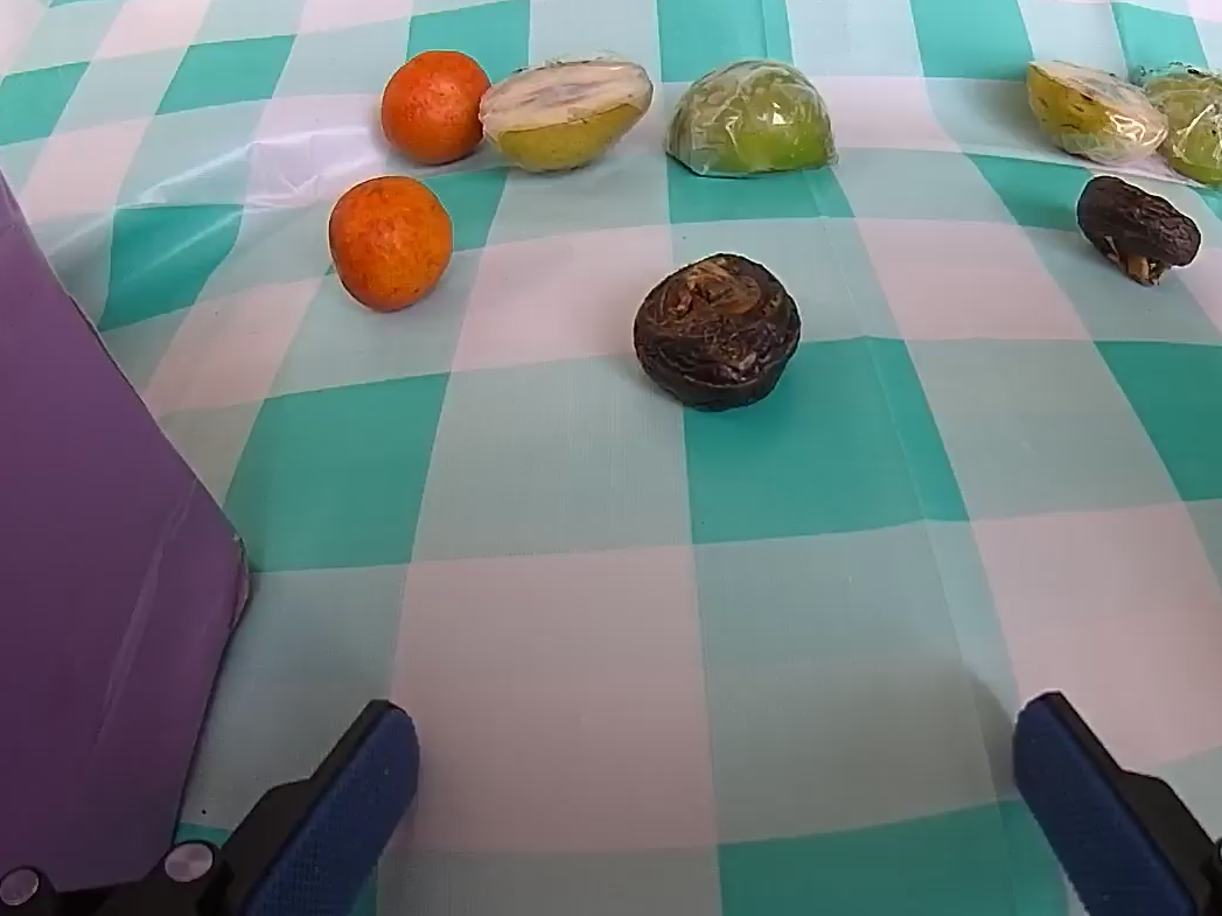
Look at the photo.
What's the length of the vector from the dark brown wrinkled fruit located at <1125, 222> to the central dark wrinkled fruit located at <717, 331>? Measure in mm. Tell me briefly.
Around 137 millimetres.

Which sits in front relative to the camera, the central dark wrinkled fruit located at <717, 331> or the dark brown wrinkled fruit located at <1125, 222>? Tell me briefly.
The central dark wrinkled fruit is nearer the lens.

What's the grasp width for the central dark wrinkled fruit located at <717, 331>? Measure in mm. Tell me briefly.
My estimate is 35 millimetres.

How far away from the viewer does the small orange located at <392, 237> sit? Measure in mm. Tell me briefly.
Maybe 162 millimetres.

